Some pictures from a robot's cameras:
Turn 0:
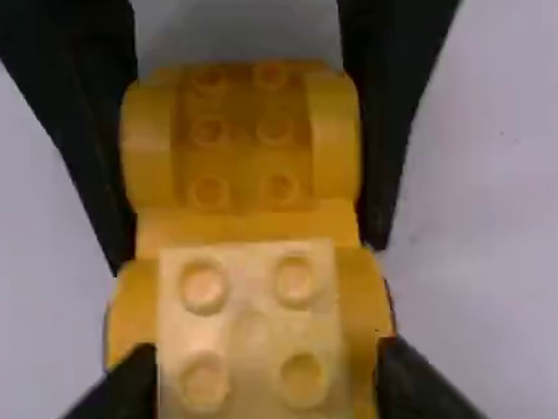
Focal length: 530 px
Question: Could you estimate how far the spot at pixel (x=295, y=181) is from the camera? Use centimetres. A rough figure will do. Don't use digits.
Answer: Thirteen centimetres.

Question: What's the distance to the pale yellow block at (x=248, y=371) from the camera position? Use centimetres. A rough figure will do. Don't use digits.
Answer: Nine centimetres.

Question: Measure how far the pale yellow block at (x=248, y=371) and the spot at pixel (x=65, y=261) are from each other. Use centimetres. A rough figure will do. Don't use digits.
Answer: Eight centimetres.

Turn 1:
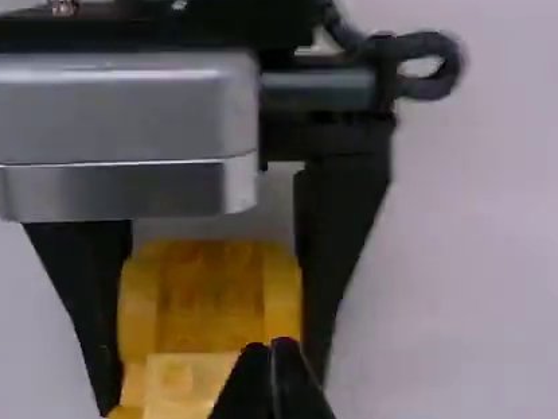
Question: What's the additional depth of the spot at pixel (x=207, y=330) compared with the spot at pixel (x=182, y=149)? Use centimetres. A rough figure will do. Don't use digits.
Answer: Five centimetres.

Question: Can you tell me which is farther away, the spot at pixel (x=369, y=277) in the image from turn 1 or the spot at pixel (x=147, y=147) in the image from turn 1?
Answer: The spot at pixel (x=369, y=277) in the image from turn 1.

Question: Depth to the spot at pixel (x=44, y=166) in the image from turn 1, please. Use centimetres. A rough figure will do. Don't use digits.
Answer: Eleven centimetres.

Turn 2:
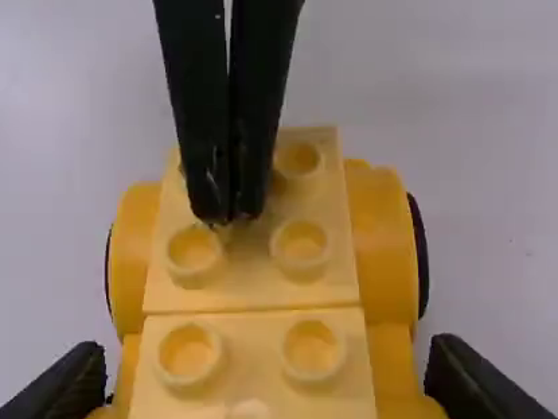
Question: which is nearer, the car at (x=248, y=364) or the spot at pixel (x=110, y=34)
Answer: The car at (x=248, y=364).

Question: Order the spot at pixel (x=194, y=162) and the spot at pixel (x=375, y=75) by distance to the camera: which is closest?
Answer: The spot at pixel (x=194, y=162).

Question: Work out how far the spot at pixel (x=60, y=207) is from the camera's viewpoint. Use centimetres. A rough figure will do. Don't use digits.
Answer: Fifteen centimetres.

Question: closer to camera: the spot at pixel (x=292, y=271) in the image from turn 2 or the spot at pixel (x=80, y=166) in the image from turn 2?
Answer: The spot at pixel (x=292, y=271) in the image from turn 2.

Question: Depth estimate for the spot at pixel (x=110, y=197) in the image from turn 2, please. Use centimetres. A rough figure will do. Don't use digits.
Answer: Fifteen centimetres.

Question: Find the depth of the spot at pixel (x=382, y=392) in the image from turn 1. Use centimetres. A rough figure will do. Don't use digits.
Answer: Eighteen centimetres.

